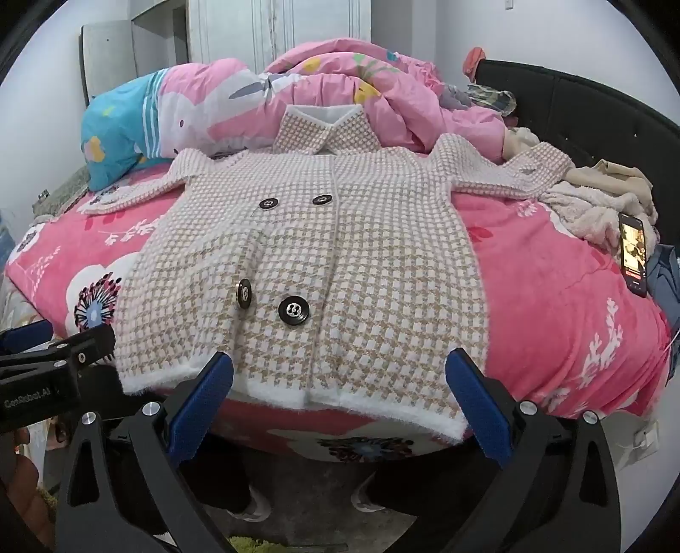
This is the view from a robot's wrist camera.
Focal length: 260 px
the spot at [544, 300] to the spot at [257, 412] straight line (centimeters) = 33.9
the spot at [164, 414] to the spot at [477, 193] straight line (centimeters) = 50.4
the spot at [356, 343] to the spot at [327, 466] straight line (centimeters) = 52.8
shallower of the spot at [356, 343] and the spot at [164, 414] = spot at [164, 414]
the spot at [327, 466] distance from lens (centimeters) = 54.2
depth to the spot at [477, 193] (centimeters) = 40.7
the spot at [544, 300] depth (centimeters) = 23.7
